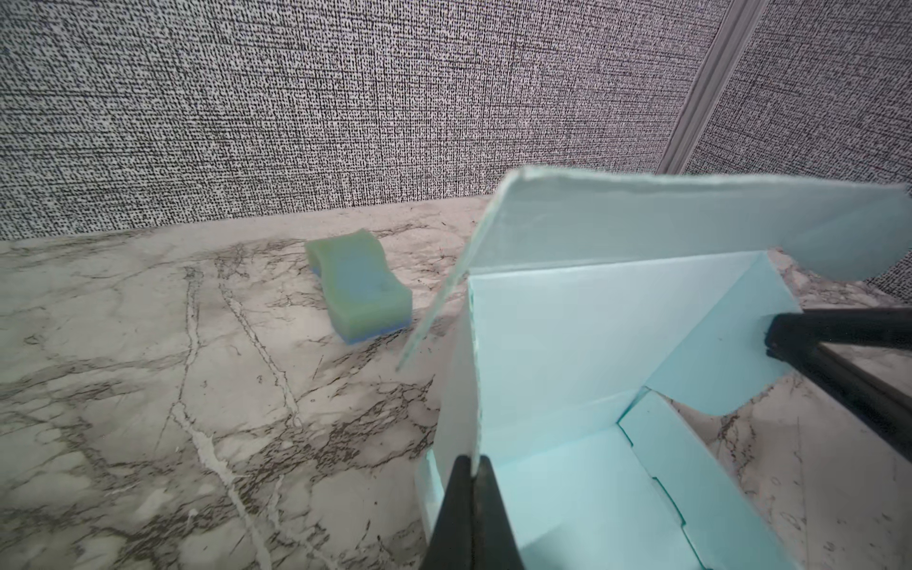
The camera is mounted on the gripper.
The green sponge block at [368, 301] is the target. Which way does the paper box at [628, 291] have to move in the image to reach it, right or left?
left
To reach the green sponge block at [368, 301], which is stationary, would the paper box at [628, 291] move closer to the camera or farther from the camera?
farther
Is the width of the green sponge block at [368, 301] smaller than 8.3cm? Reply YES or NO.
YES
